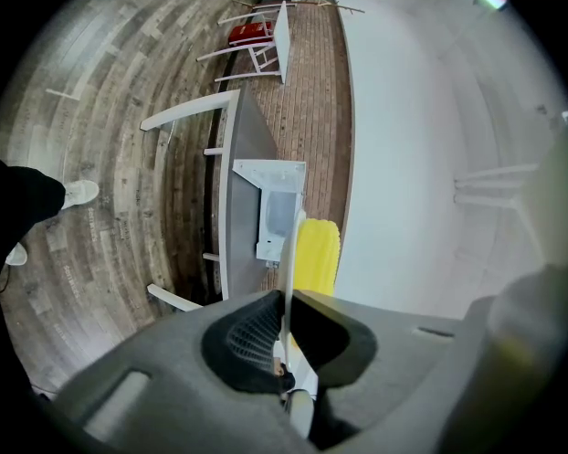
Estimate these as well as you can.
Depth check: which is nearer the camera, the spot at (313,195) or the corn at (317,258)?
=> the corn at (317,258)
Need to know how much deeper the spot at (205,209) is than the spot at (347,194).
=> 19.2 cm
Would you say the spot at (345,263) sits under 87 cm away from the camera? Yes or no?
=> no
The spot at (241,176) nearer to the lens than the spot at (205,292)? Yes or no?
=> yes
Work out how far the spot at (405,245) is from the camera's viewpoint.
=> 106.3 cm
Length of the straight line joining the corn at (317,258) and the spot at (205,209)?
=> 145.8 cm
